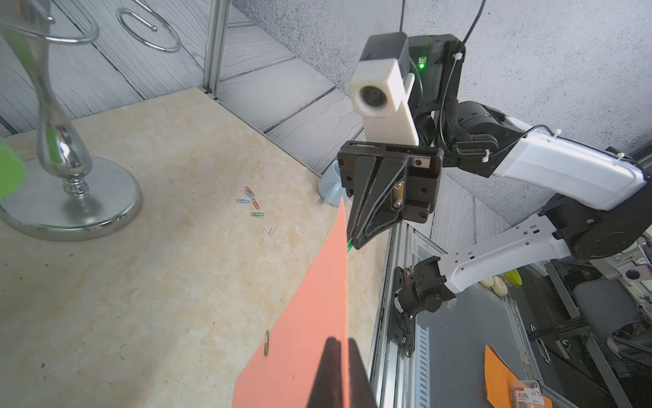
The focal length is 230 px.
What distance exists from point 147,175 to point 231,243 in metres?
0.200

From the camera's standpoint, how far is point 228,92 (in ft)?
2.359

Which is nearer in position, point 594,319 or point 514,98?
point 514,98

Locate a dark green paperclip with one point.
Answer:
[267,342]

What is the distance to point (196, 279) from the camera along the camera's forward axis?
0.372 metres

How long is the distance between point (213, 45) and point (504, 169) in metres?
0.753

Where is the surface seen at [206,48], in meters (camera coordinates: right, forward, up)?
(-0.356, 0.635, 0.437)

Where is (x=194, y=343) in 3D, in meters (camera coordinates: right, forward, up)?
(-0.200, 0.324, -0.169)

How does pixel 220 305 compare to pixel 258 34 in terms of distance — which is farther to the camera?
pixel 258 34

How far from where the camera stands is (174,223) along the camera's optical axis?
0.405 metres

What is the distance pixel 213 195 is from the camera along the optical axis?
47.9cm

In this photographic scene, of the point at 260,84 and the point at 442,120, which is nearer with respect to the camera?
the point at 442,120

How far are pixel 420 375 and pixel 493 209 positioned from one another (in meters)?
0.511

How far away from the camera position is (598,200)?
0.995 feet

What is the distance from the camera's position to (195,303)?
1.158 ft

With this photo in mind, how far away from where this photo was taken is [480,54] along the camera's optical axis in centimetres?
51.7

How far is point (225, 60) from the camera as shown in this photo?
0.675 meters

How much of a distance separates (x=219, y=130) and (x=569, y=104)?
2.763 feet
